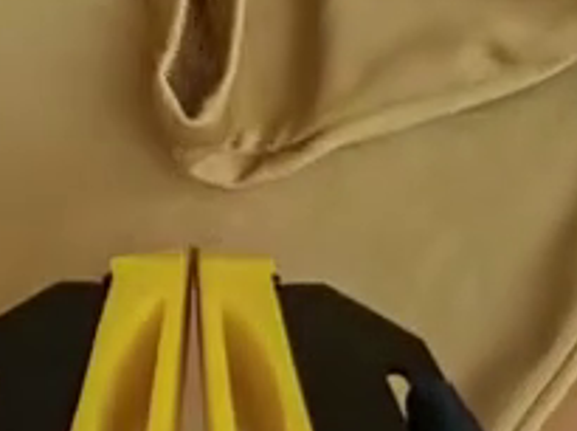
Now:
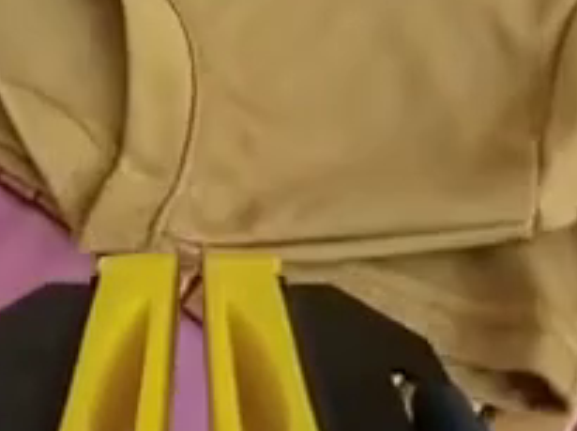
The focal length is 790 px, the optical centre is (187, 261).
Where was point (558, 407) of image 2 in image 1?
out of view
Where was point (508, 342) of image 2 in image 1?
out of view
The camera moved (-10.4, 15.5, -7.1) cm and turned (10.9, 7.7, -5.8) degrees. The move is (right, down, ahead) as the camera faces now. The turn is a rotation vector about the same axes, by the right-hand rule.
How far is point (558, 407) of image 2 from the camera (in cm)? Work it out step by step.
Match in image 1: out of view, so can't triangulate
Estimated depth ≈ 20.3 cm
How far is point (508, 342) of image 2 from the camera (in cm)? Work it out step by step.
Match in image 1: out of view, so can't triangulate
Estimated depth ≈ 20.5 cm
